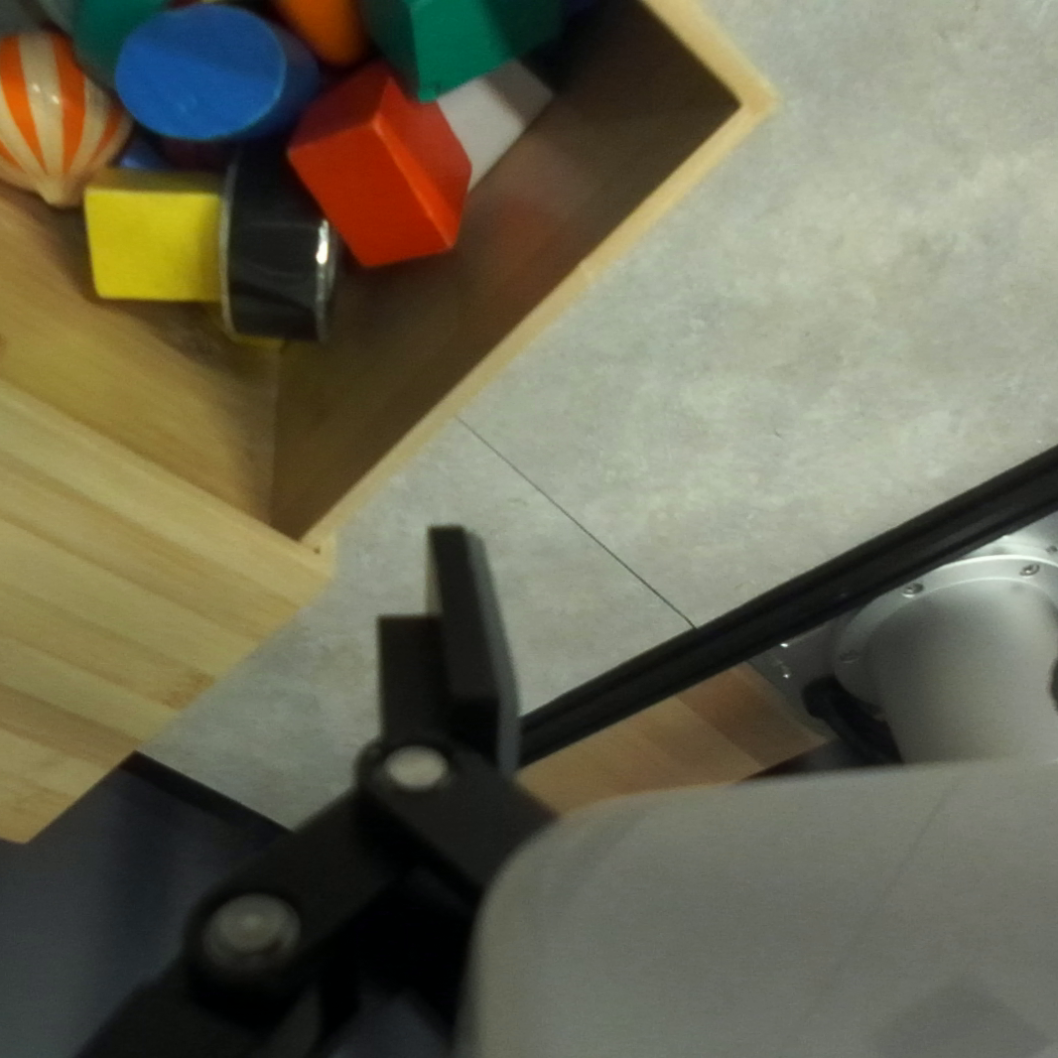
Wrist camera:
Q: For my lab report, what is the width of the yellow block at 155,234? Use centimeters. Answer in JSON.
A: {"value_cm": 3.7}
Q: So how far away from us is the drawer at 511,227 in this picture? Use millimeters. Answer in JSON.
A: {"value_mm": 286}
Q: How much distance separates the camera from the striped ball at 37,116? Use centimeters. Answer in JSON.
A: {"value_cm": 29.8}
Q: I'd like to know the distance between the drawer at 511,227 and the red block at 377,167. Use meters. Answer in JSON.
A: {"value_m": 0.040}
